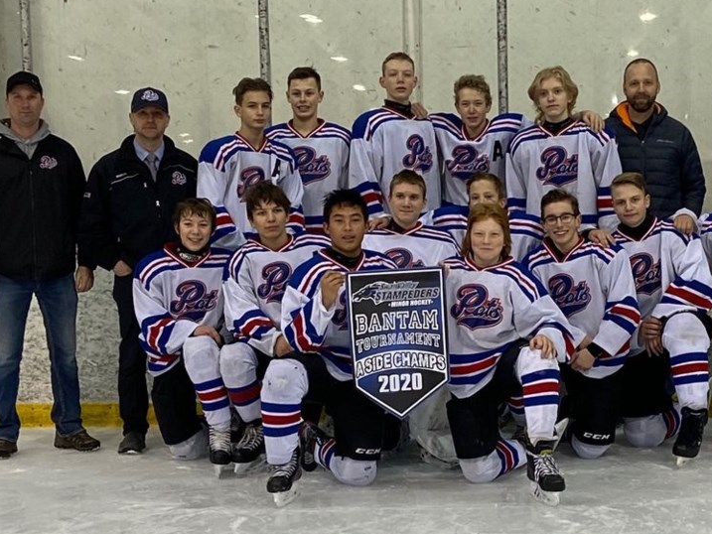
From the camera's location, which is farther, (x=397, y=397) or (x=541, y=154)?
(x=541, y=154)

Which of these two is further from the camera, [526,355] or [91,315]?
[91,315]

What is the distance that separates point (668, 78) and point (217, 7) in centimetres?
230

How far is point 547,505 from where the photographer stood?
9.50 feet

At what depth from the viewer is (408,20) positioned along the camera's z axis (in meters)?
4.73

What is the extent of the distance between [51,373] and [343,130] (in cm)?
166

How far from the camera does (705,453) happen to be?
3.53 metres

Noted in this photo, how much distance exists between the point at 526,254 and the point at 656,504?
120 cm

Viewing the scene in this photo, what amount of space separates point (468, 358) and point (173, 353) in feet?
3.76

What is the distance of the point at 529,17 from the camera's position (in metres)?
4.69

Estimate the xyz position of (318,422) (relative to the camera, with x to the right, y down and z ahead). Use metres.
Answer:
(-0.15, 0.62, 3.77)

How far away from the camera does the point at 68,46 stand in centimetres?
481

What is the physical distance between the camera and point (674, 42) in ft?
15.1

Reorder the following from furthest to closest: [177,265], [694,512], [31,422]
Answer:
1. [31,422]
2. [177,265]
3. [694,512]

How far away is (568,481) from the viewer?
316 cm

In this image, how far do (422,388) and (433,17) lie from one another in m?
2.34

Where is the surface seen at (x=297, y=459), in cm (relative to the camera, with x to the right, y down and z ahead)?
(-19, 64, 312)

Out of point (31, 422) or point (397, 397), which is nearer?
point (397, 397)

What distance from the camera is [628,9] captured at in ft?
15.2

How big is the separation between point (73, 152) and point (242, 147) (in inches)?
28.9

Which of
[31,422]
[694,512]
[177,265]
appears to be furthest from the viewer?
[31,422]

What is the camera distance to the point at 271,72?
480 cm

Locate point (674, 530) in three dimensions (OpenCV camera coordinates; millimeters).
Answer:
(899, 744, 2620)
